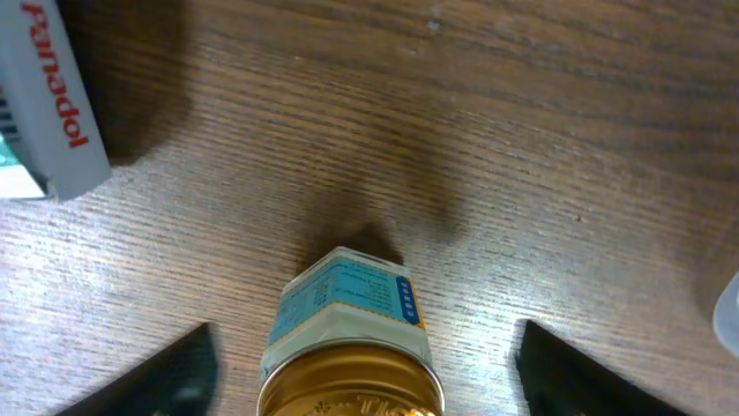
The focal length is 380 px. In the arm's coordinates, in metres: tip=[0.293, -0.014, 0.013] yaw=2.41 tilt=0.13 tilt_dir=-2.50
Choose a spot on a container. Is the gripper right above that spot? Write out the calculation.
Container: pixel (344, 364)
Where the gripper would land: (365, 290)
Gap right in the picture ≈ -0.004 m
Gap up in the picture ≈ 0.012 m, ignoring height (the point only appears below the landing spot because of the viewpoint)
Picture right, in the arm's axes = (cos(yaw), sin(yaw)) = (cos(2.41), sin(2.41)) = (-0.744, 0.668)
Picture up, in the arm's axes = (-sin(yaw), cos(yaw)) = (-0.668, -0.744)
Move = gap right * picture right + gap up * picture up = -0.004 * (-0.744, 0.668) + 0.012 * (-0.668, -0.744) = (-0.005, -0.012) m
Target = tip + move = (0.293, -0.014) + (-0.005, -0.012) = (0.288, -0.026) m
Distance to move = sqrt((-0.005)^2 + (-0.012)^2) = 0.013 m
Lined up (within 0.02 m)? 0.013 < 0.02, so yes
